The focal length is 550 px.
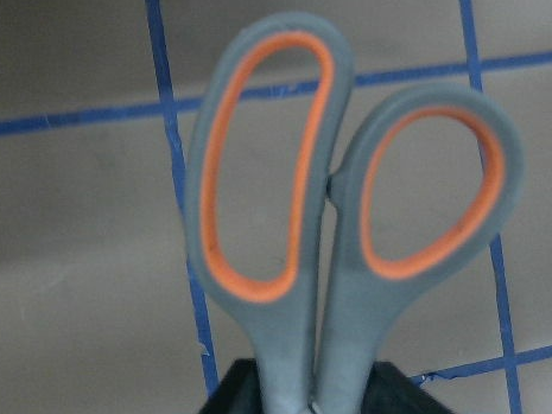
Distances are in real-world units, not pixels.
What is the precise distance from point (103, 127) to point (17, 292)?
0.432 feet

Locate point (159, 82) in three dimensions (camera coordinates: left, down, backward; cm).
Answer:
(8.4, -9.0, -39.5)

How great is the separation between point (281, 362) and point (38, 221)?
0.986 feet

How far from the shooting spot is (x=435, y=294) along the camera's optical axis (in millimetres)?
441

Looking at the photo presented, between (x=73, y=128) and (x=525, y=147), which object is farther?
(x=525, y=147)

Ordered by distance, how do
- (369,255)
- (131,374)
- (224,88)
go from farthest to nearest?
(131,374), (224,88), (369,255)

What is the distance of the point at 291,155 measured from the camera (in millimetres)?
414

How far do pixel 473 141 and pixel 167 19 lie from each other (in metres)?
0.252

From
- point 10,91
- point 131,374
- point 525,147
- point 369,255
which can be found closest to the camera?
point 369,255

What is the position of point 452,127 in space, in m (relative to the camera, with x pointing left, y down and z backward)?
(-0.139, -0.062, -0.433)

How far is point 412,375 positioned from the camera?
44.3cm

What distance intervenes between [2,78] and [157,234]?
0.152 metres

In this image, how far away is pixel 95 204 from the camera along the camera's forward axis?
394 millimetres

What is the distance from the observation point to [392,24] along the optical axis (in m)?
0.419

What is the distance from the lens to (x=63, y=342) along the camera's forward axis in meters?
0.398

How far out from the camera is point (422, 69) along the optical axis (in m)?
0.426

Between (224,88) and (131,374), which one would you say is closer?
(224,88)

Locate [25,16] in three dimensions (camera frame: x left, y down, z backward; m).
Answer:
(0.174, -0.133, -0.377)

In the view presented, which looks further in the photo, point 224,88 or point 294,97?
point 294,97

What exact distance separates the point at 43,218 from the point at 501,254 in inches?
13.84

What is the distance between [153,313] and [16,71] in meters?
0.197

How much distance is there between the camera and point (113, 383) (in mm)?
406

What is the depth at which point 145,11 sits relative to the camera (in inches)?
15.36
